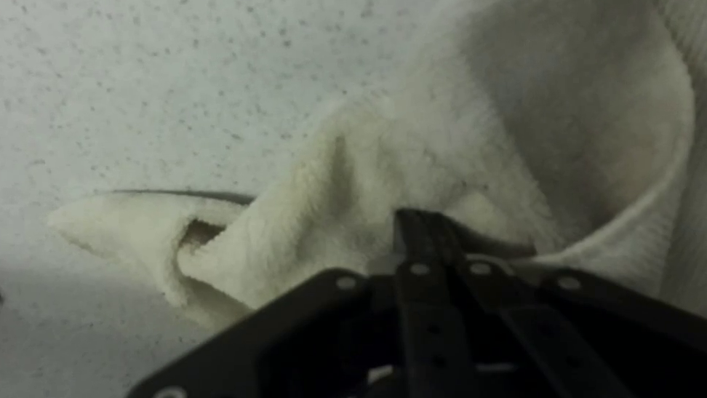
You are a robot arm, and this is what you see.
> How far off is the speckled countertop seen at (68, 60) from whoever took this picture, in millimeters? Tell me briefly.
The camera is separated from the speckled countertop seen at (68, 60) by 164 mm.
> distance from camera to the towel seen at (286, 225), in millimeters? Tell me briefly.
The towel seen at (286, 225) sits 163 mm from the camera.
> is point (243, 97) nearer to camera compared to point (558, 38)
No.
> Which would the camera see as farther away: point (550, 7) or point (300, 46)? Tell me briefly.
Comparing point (550, 7) with point (300, 46), the object at greater depth is point (300, 46).
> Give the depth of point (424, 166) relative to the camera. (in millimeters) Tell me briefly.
Point (424, 166) lies at roughly 155 mm from the camera.
